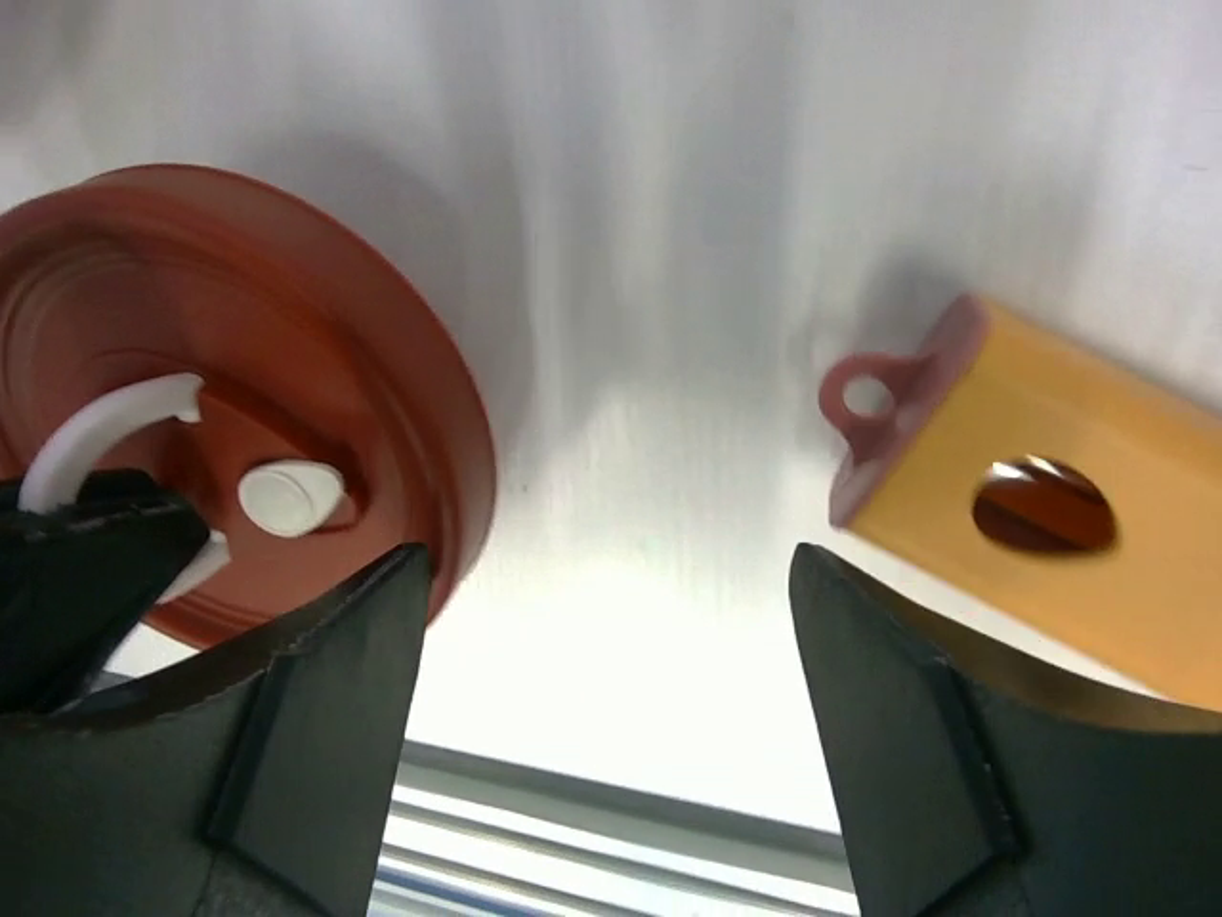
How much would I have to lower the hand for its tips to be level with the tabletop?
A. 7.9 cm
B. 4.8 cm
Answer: B.
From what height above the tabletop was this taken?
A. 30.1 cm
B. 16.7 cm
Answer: B.
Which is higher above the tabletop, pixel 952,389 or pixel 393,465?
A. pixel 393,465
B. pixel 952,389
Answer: A.
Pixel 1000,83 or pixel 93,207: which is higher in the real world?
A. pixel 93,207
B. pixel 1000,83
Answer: A.
